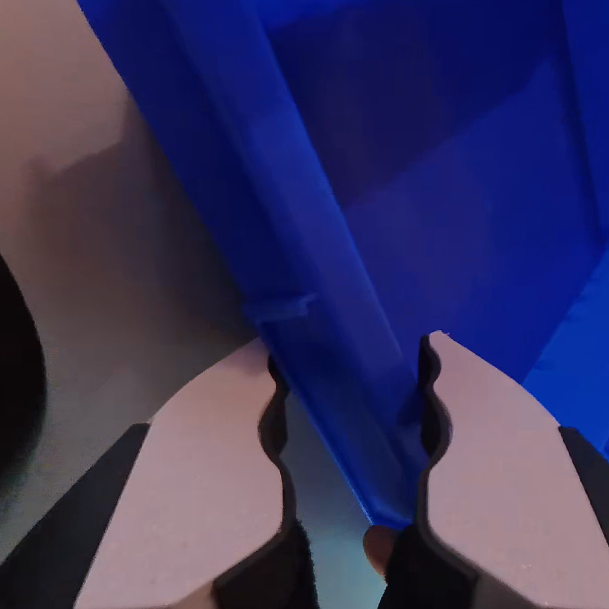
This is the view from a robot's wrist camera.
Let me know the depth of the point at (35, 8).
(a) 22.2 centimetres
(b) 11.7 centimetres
(b) 11.7 centimetres
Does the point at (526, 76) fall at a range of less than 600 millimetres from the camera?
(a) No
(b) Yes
(b) Yes
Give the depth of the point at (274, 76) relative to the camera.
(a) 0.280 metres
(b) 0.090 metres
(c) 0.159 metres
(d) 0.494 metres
(b) 0.090 metres
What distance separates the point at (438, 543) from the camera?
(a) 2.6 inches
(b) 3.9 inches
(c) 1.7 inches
(a) 2.6 inches
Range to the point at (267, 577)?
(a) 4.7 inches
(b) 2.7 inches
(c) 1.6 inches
(b) 2.7 inches
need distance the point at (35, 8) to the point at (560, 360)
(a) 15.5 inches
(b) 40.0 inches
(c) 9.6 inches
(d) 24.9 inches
(c) 9.6 inches
